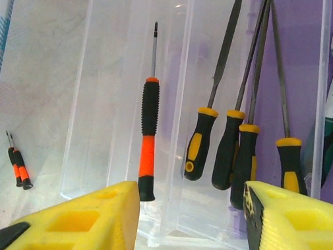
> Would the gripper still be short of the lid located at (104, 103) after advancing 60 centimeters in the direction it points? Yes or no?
No.
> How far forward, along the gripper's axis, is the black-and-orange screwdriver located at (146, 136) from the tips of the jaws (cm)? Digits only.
10.1
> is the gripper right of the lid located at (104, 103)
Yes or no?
Yes.
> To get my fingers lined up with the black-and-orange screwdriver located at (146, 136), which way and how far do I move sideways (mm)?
left: 33
